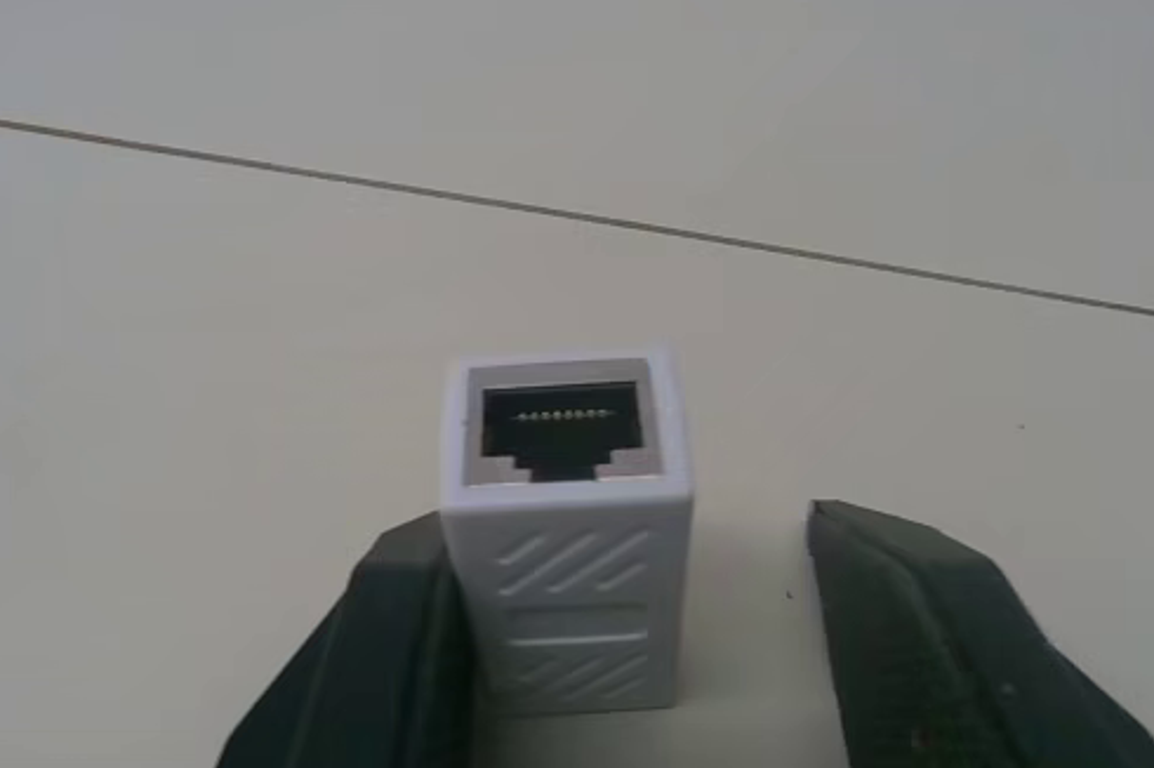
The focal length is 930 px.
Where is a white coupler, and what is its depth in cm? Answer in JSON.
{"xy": [571, 528], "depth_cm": 7.7}
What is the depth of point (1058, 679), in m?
0.064
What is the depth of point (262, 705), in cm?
6.8
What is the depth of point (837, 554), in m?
0.093
